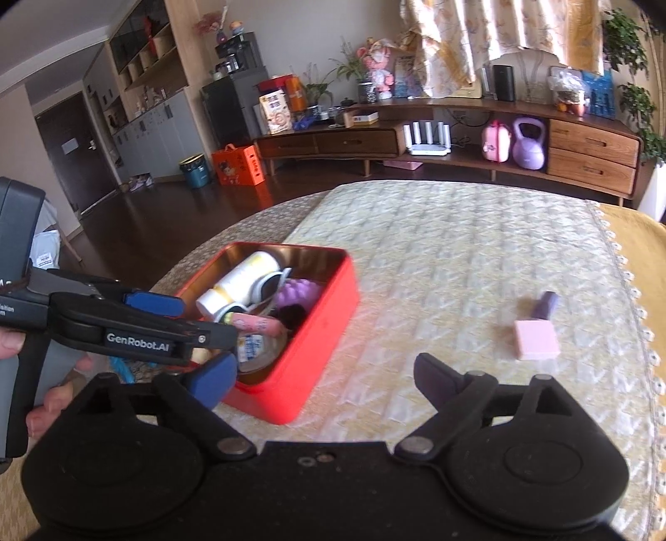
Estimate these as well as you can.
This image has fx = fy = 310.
<question>Compare the depth of the surface at column 431, row 224 and the surface at column 317, row 64. Which is farther?</question>
<answer>The surface at column 317, row 64</answer>
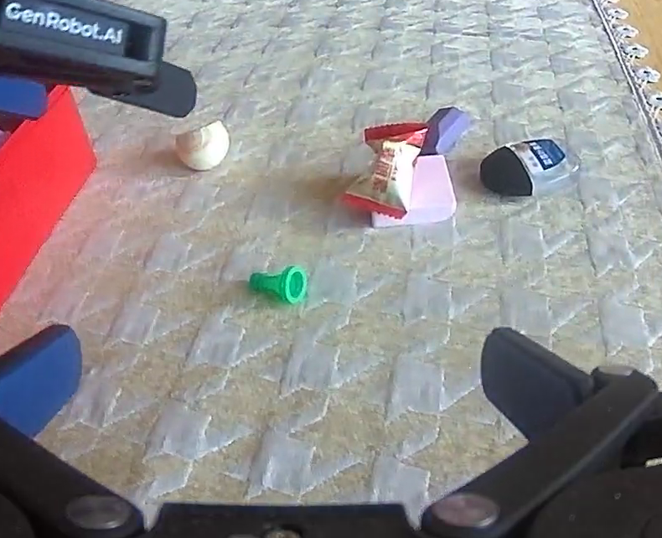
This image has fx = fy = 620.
<question>Compare the depth of the surface at column 452, row 47 and the surface at column 357, row 183. Which is farther?</question>
<answer>The surface at column 452, row 47</answer>
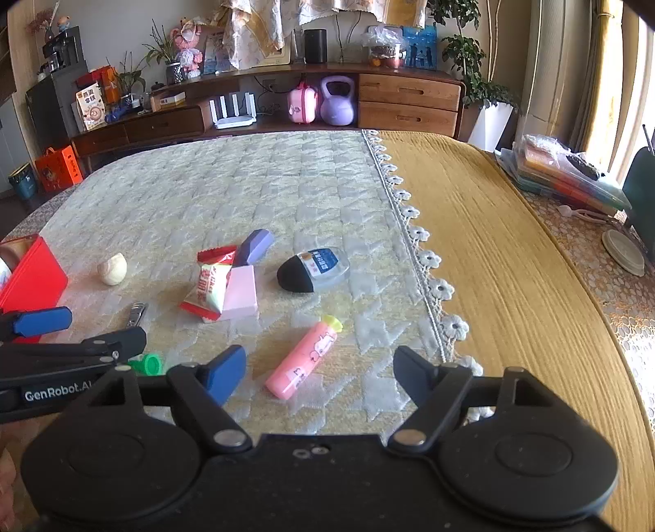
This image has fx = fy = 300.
<question>Compare the depth of the surface at column 159, row 235 and the surface at column 513, row 78. Which is farther?</question>
<answer>The surface at column 513, row 78</answer>
